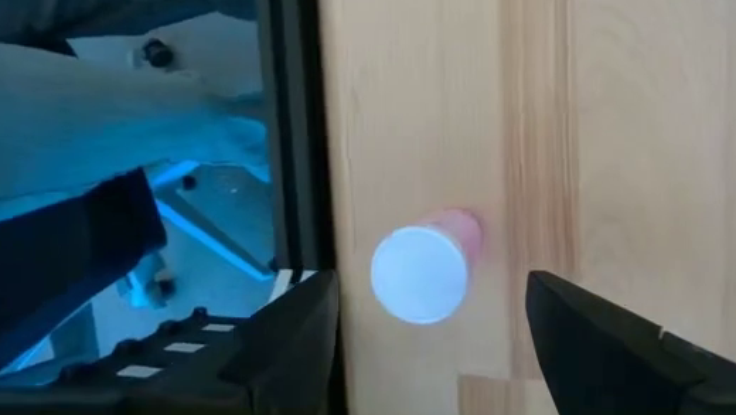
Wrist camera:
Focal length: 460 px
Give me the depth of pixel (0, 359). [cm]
55.7 cm.
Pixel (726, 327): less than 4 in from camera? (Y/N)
N.
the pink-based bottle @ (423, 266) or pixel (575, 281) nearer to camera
The pink-based bottle @ (423, 266).
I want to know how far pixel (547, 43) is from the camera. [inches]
6.2 in.
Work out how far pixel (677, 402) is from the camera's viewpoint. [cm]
5.8 cm.
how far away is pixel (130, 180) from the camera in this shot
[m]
0.653 m.
